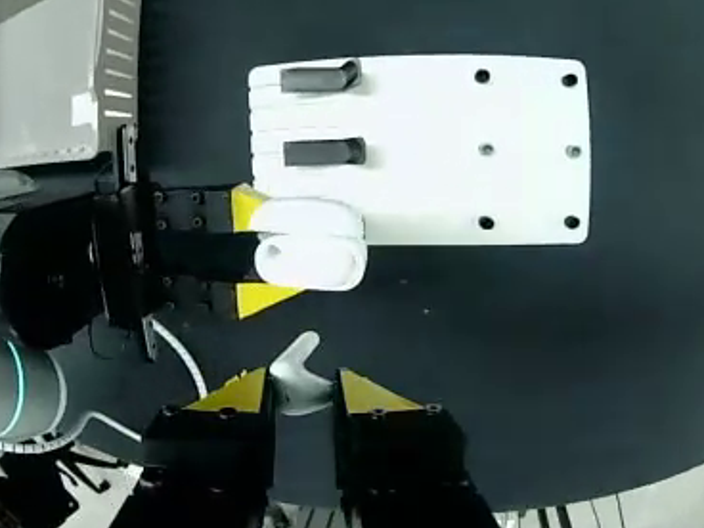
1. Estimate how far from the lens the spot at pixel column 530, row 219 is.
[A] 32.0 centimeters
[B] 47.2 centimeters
[A] 32.0 centimeters
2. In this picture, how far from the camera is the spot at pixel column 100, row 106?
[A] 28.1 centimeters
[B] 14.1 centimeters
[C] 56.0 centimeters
[A] 28.1 centimeters
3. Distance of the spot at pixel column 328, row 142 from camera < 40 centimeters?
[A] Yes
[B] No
[A] Yes
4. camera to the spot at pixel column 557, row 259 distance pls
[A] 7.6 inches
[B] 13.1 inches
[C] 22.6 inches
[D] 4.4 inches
[B] 13.1 inches
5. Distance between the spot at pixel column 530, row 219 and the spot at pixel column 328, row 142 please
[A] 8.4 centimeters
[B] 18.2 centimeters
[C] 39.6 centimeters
[B] 18.2 centimeters
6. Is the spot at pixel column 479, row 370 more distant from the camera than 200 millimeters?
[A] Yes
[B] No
[A] Yes
